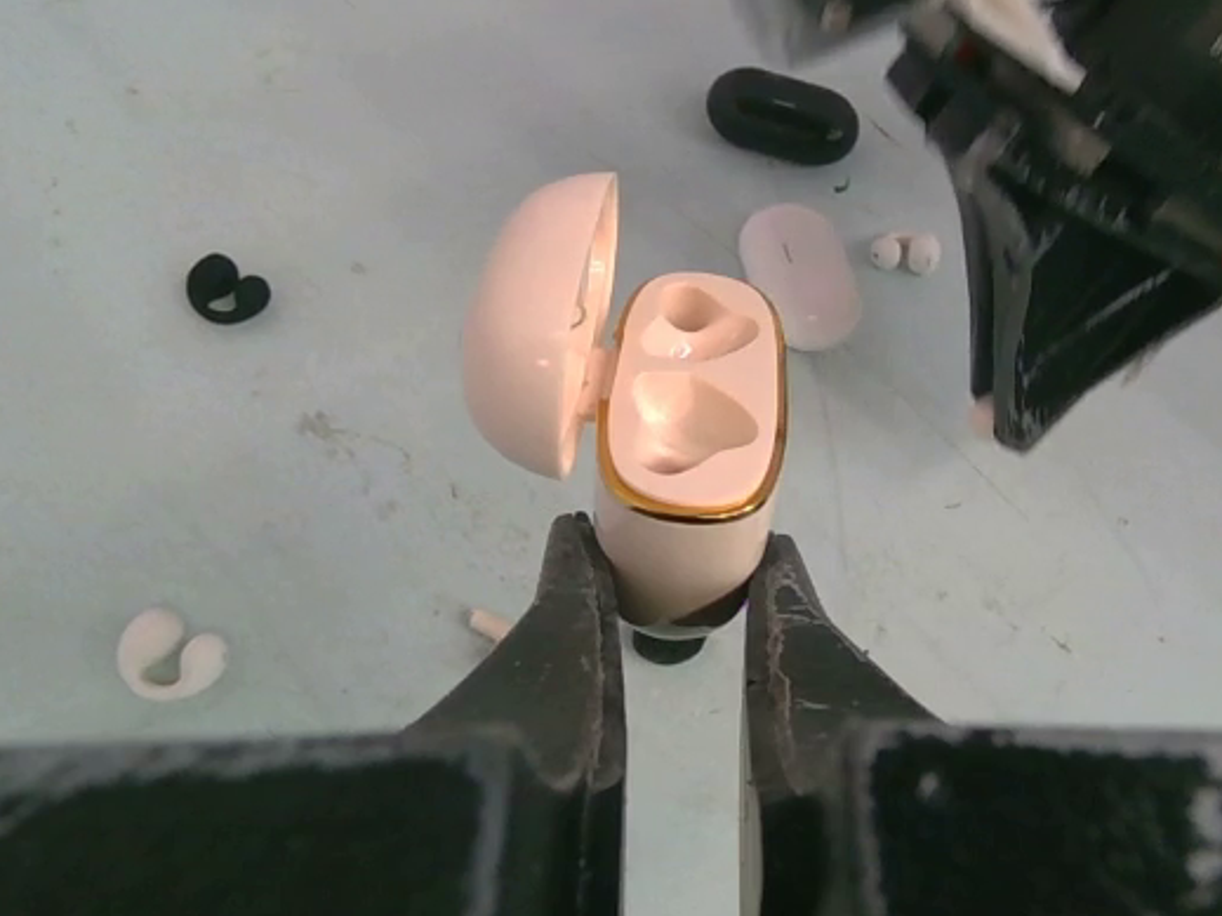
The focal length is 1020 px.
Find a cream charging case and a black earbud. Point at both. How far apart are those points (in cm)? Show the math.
Cream charging case: at (676, 387), depth ≈ 11.9 cm
Black earbud: at (220, 286), depth ≈ 34.8 cm
Difference in the image plane ≈ 17.3 cm
Depth difference = 34.8 - 11.9 = 22.9 cm
Straight-line distance = √(difference in the image plane² + depth difference²) = √(17.3² + 22.9²) = 28.7 cm
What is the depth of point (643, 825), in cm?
27.6
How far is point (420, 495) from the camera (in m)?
0.32
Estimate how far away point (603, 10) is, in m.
0.49
